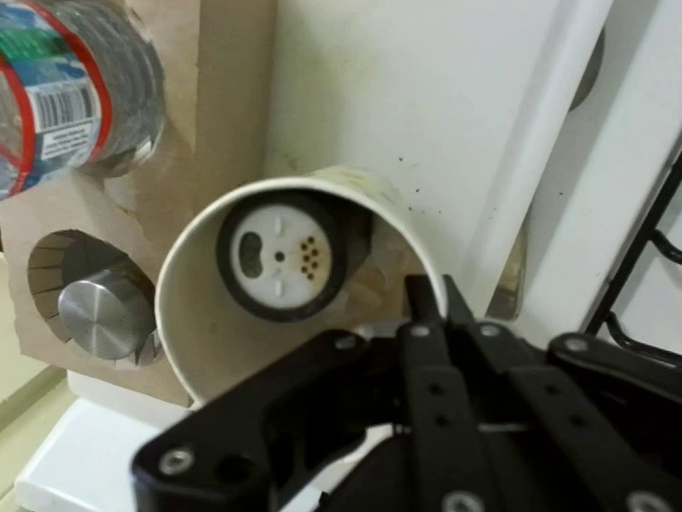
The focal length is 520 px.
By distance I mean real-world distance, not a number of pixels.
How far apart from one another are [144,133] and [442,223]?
0.157m

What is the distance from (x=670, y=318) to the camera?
334 mm

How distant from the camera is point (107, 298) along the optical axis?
0.816 ft

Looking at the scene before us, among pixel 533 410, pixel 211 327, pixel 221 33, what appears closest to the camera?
pixel 533 410

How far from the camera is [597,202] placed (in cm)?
29.5

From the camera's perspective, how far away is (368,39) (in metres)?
0.257

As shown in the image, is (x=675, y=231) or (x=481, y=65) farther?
(x=675, y=231)

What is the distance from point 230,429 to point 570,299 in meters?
0.280

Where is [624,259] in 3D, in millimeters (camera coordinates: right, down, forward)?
(164, 2, 307)

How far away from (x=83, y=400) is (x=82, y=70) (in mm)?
347

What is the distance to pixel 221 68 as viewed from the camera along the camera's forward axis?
220mm

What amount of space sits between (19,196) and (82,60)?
106 mm

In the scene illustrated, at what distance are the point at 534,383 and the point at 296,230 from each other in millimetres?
84

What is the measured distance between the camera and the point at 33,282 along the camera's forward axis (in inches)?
10.77

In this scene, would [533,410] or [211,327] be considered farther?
[211,327]

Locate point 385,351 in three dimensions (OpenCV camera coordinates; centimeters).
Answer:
(1.1, 2.3, 12.8)

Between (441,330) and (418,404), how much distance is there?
4.1cm

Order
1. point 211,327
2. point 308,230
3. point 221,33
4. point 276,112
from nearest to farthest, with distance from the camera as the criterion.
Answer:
point 308,230 < point 211,327 < point 221,33 < point 276,112

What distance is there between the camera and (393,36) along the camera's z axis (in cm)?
25.5

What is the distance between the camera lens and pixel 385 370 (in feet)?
0.399

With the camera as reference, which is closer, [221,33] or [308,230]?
[308,230]

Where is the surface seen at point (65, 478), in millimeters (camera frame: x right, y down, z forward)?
(-213, 172, 397)

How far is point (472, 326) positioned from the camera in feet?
0.436
